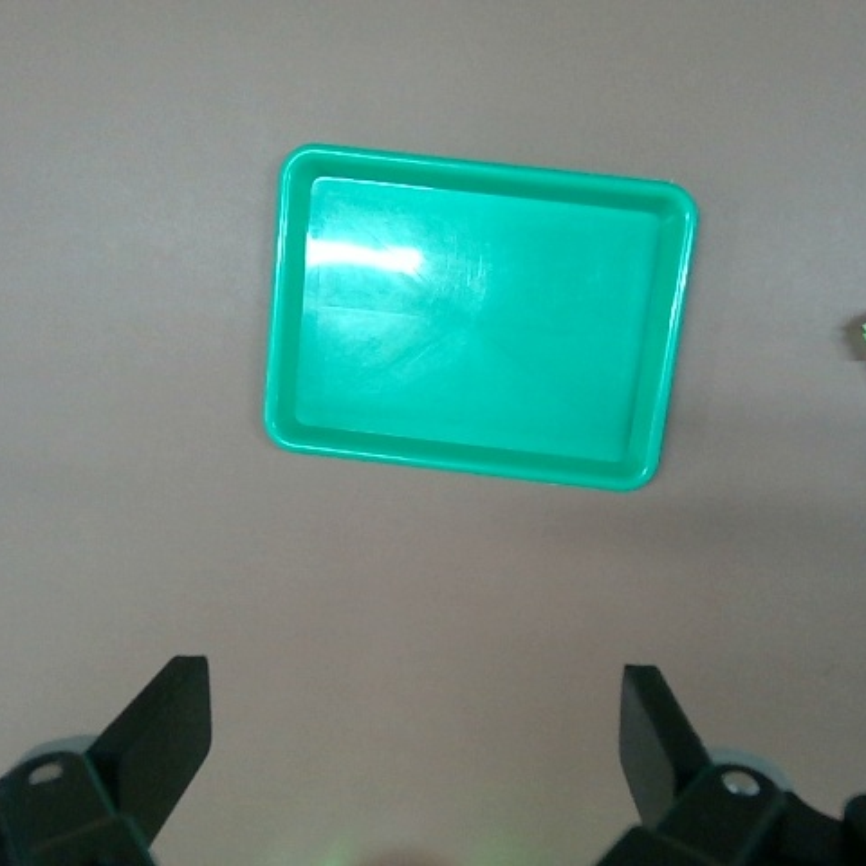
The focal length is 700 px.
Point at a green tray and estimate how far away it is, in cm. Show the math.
Location: (477, 320)
Edge pixels: (274, 295), (676, 340)
Size in pixels = √((676 - 274)² + (340 - 295)²) = 405 px
Actual size ≈ 33.4 cm
Depth = focal length · actual size / size in pixels = 700 · 33.4 / 405 = 57.7 cm
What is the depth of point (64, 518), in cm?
64.6
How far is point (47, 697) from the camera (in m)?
0.679
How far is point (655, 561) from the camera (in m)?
0.632
